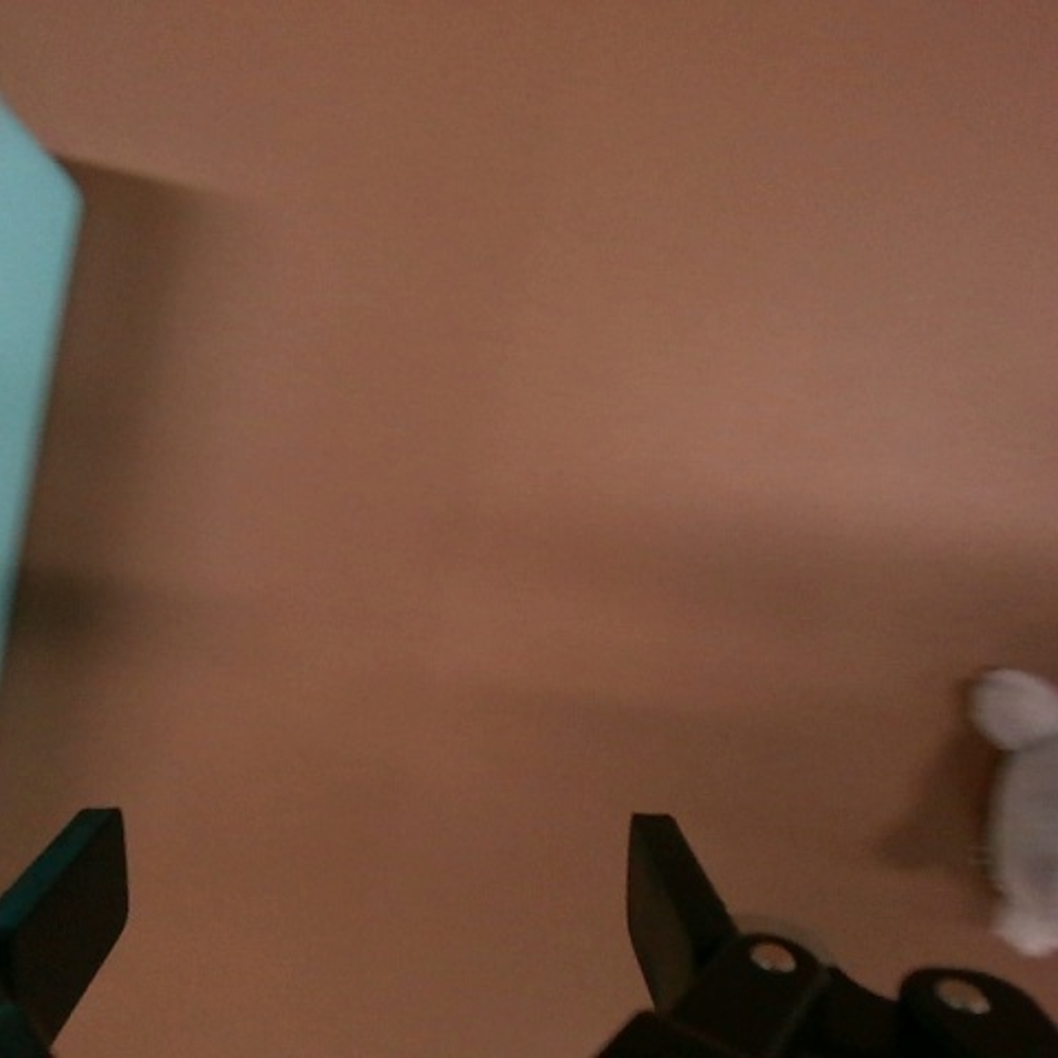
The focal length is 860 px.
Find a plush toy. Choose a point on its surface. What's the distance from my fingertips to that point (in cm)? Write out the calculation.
Where the fingertips would meet: at (376, 861), depth ≈ 16.4 cm
Plush toy: at (1056, 838), depth ≈ 34.9 cm
Forward = object depth - fingertip depth = 34.9 - 16.4 = 18.5 cm
Right of the fingertips ≈ 26.9 cm
Down from the fingertips ≈ 6.2 cm
Distance = √(forward² + right² + down²) = √(18.5² + 26.9² + 6.2²) = 33.2 cm
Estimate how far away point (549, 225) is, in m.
0.33
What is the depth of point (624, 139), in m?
0.33
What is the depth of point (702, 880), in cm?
12.6
